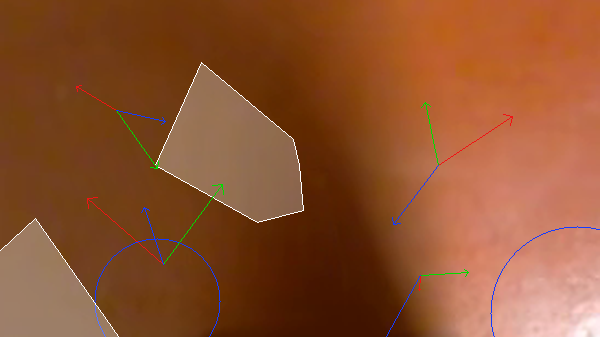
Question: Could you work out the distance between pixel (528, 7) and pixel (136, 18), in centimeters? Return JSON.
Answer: {"result_cm": 4}

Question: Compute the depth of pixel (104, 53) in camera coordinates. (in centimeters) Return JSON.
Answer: {"result_cm": 8}

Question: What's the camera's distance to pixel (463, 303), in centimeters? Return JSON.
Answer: {"result_cm": 8}

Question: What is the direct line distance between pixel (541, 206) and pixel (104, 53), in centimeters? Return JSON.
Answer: {"result_cm": 5}

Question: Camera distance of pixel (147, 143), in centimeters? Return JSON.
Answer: {"result_cm": 8}

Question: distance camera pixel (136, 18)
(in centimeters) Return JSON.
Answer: {"result_cm": 8}

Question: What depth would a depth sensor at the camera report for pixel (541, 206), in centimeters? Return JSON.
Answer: {"result_cm": 8}

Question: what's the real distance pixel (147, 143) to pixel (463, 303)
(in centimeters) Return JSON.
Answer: {"result_cm": 4}

